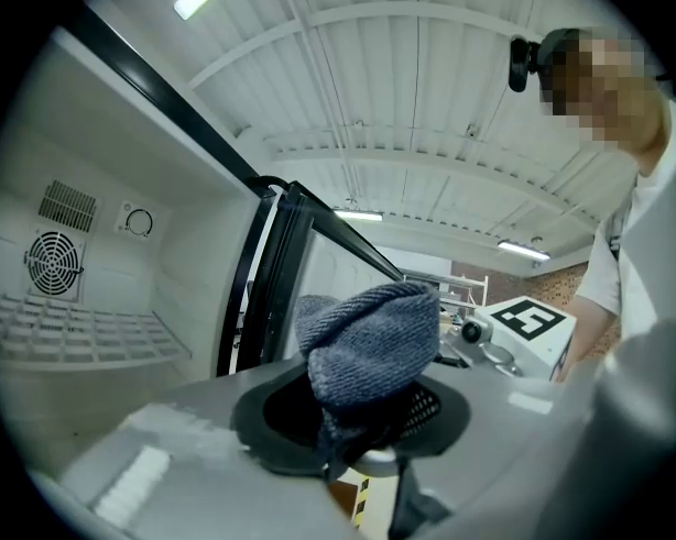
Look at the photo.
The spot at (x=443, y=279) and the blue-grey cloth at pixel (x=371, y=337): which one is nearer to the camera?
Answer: the blue-grey cloth at pixel (x=371, y=337)
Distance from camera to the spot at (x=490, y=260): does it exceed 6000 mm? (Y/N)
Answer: N
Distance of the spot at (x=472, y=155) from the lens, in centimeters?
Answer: roughly 131.4 cm
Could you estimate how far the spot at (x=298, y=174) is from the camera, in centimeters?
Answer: roughly 255.6 cm
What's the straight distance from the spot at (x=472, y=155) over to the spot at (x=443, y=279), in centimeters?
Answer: roughly 200.7 cm
